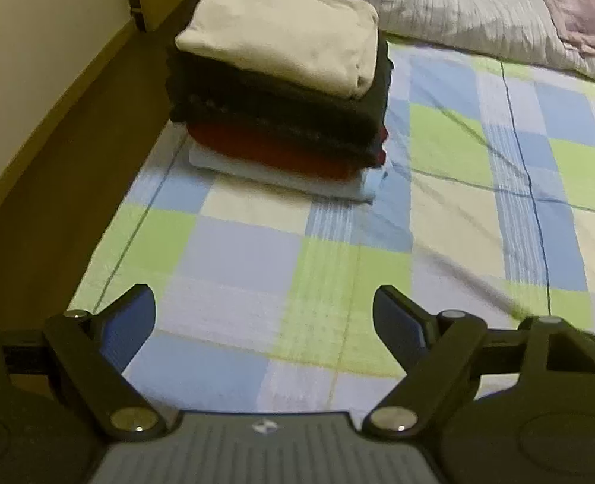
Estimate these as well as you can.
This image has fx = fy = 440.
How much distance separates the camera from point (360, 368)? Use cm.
49.0cm
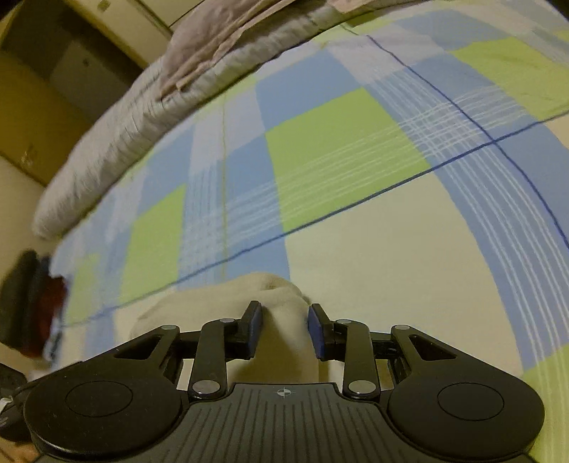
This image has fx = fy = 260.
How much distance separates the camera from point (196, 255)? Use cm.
30.6cm
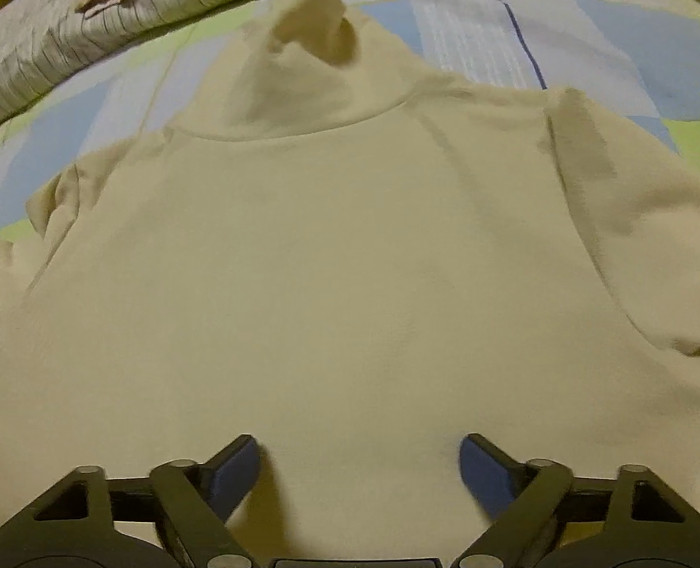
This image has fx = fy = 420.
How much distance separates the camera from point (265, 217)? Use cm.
17.9cm
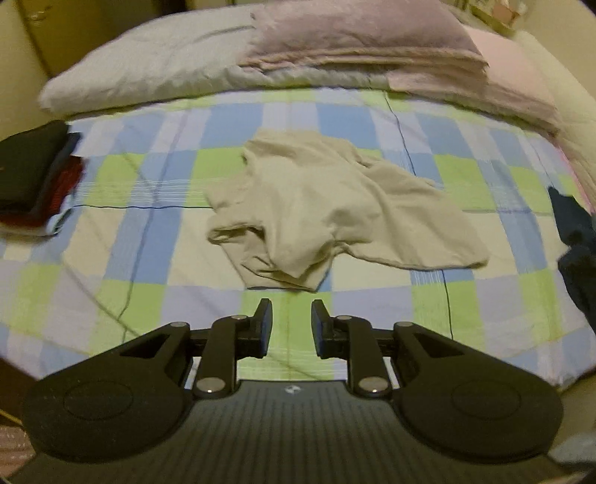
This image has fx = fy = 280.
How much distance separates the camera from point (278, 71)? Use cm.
69.2cm
